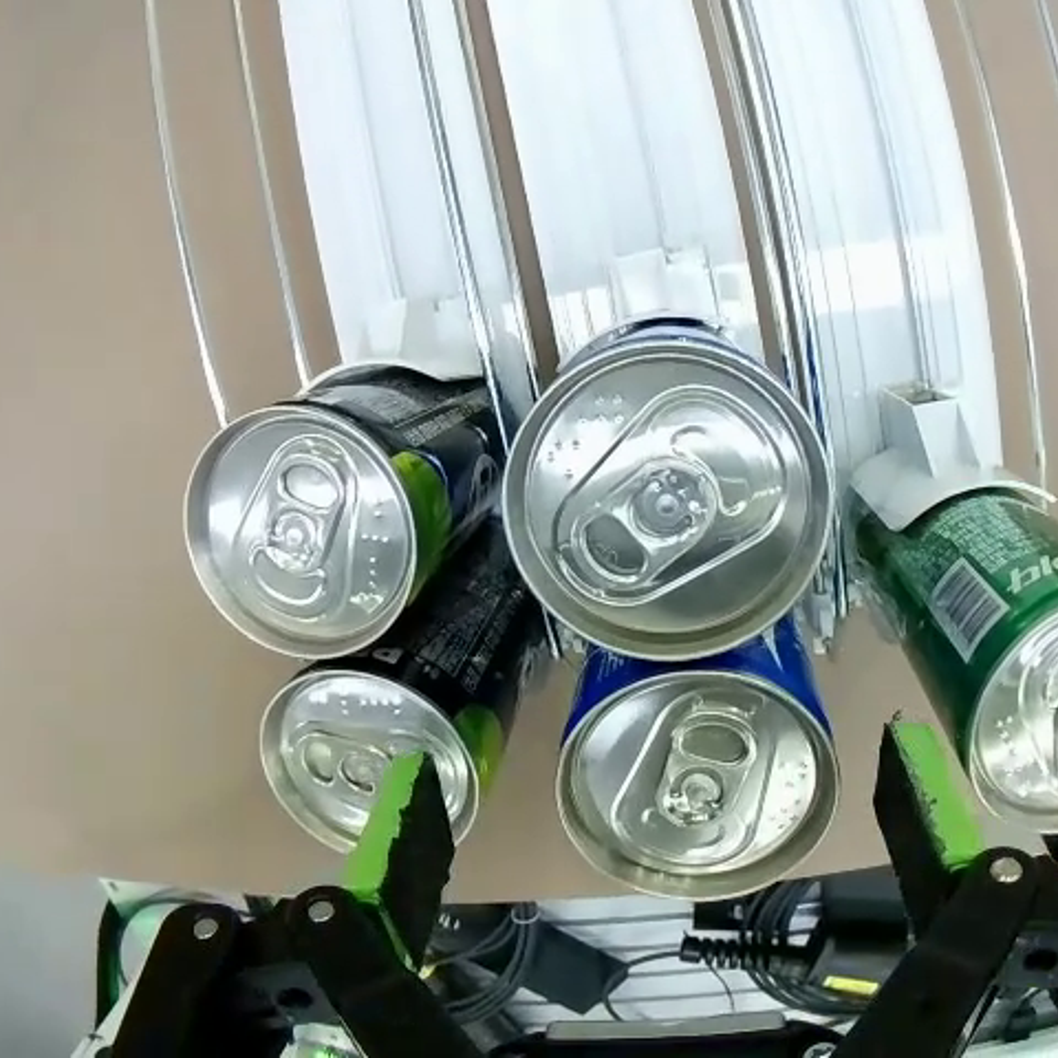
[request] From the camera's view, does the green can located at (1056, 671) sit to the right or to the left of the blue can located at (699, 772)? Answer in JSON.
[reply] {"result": "right"}
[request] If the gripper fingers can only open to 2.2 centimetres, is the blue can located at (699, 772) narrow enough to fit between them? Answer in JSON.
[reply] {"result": false}
